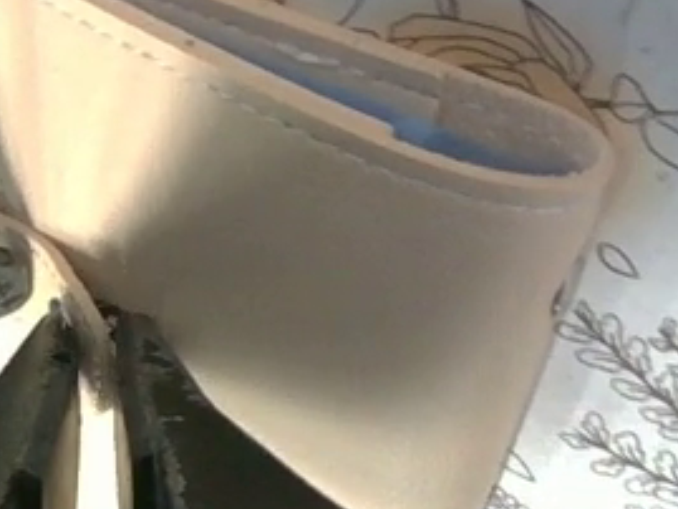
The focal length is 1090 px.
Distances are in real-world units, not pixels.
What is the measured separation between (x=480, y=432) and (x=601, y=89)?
4.1cm

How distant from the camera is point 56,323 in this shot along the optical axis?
0.14 m

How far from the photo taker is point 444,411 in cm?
12.8

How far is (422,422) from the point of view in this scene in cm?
12.9

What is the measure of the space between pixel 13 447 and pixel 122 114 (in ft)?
0.15

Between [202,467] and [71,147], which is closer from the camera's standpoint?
[202,467]

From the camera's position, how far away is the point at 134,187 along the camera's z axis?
129 millimetres

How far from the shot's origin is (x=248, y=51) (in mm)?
119

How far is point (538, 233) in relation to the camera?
0.363ft

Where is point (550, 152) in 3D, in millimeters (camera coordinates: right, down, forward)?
(20, -10, 112)

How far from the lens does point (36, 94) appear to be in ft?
0.43

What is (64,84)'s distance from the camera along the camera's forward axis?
0.13m

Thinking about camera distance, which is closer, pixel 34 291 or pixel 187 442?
pixel 187 442

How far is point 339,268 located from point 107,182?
3.2 centimetres

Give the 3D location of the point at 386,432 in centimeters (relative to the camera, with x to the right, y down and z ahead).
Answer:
(0.5, 2.1, 13.3)

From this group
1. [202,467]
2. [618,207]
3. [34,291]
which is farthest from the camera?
[34,291]

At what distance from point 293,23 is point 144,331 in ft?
0.14

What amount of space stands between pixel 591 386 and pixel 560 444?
0.036 feet

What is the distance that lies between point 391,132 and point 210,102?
0.02 m

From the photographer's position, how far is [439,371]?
124 mm

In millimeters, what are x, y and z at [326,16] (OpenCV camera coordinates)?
(-2, -26, 121)

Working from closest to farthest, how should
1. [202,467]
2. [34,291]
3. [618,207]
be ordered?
[202,467], [618,207], [34,291]
